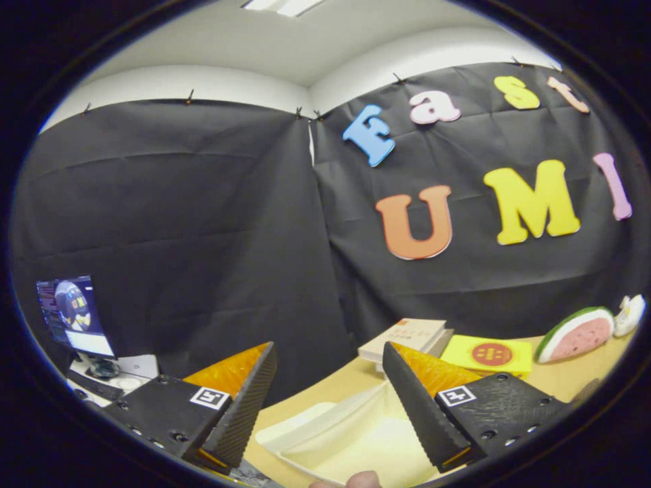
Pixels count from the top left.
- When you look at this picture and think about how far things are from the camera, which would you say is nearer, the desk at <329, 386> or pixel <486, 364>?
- pixel <486, 364>
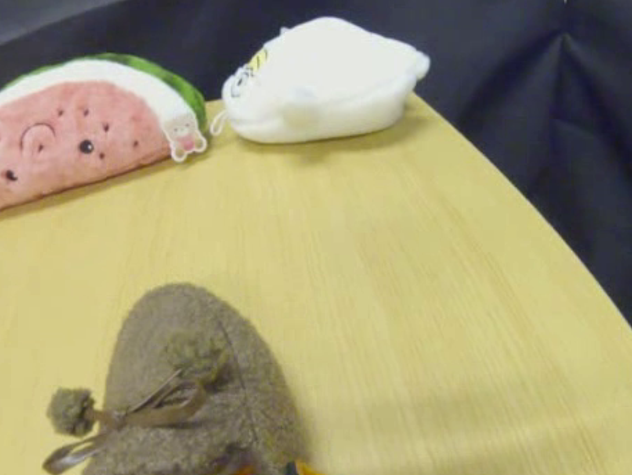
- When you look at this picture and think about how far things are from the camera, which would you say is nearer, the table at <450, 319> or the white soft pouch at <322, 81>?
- the table
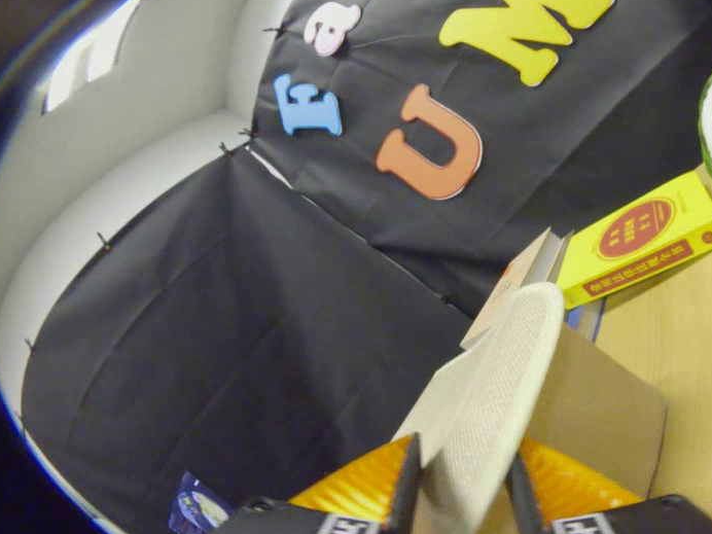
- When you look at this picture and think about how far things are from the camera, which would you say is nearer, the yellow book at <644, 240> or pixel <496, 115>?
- the yellow book at <644, 240>
